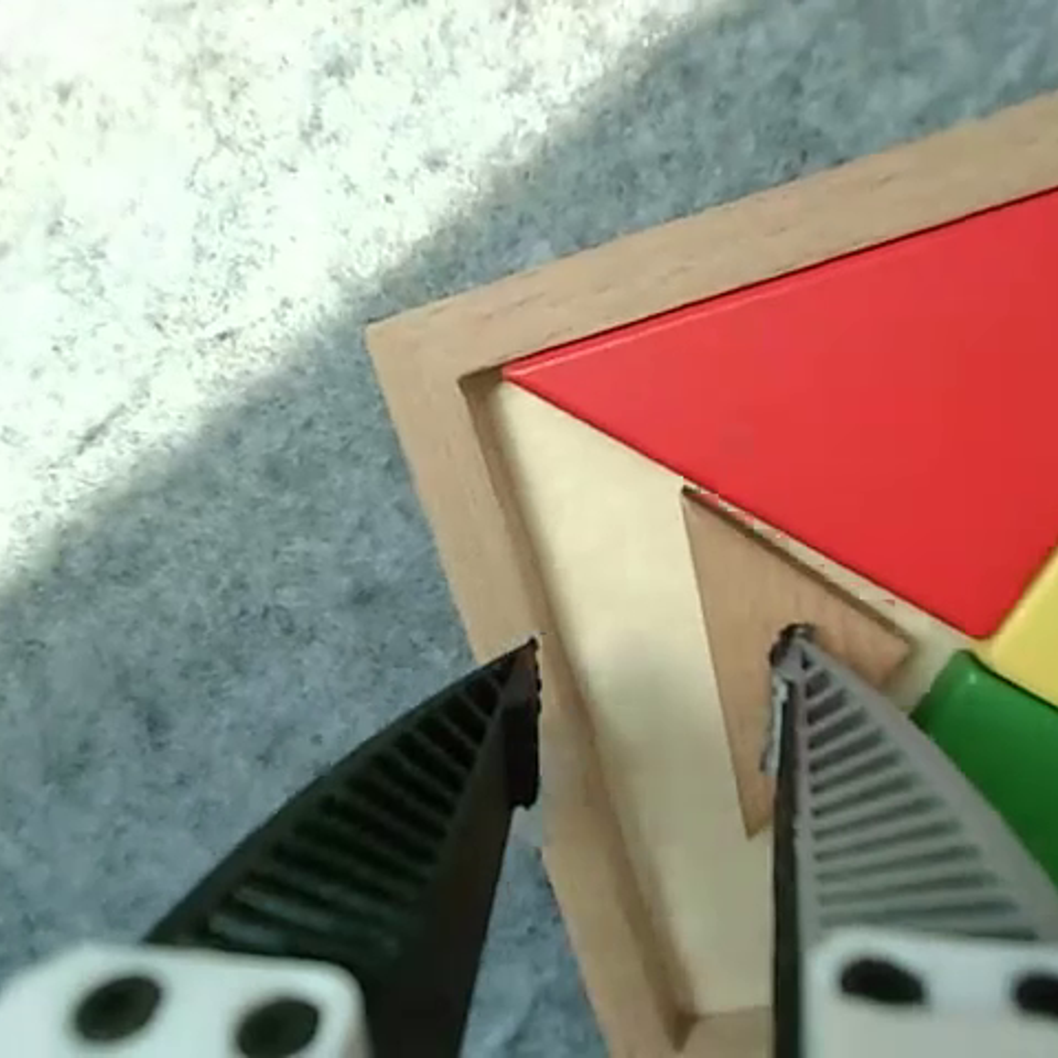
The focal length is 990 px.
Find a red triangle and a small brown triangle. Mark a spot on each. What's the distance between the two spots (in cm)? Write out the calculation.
Red triangle: pixel (931, 419), depth ≈ 11.0 cm
Small brown triangle: pixel (765, 618), depth ≈ 12.4 cm
Difference in the image plane ≈ 2.8 cm
Depth difference = 12.4 - 11.0 = 1.4 cm
Straight-line distance = √(difference in the image plane² + depth difference²) = √(2.8² + 1.4²) = 3.1 cm
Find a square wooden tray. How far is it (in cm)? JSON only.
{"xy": [428, 397], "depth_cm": 12.0}
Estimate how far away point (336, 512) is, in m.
0.13
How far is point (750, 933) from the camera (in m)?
0.14
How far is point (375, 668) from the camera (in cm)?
13.4
